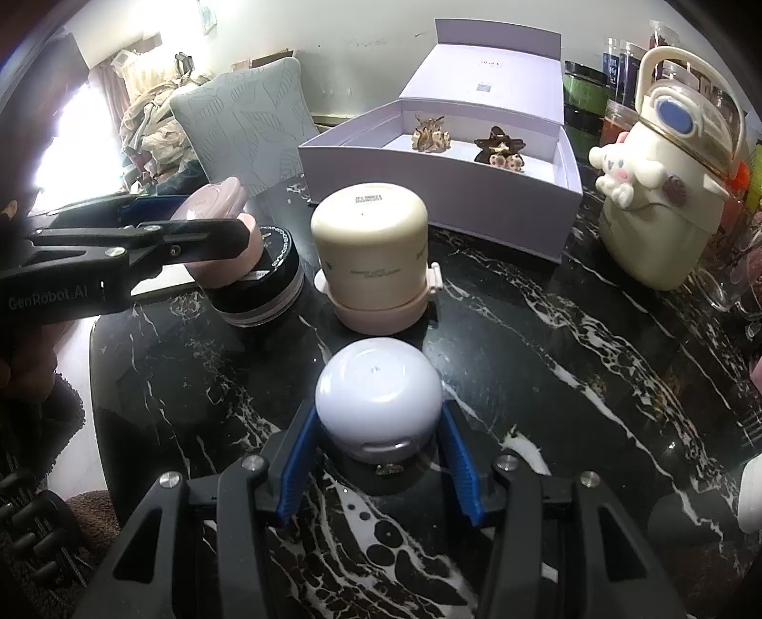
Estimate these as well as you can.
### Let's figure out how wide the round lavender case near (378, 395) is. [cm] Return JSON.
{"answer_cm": 4.7}

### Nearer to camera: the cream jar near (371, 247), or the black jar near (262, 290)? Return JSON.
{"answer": "cream jar"}

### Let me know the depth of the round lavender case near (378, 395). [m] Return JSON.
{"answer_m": 0.098}

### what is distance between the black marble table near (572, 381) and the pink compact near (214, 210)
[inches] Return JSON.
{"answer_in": 7.9}

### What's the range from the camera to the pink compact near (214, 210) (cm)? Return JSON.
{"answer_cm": 11.2}

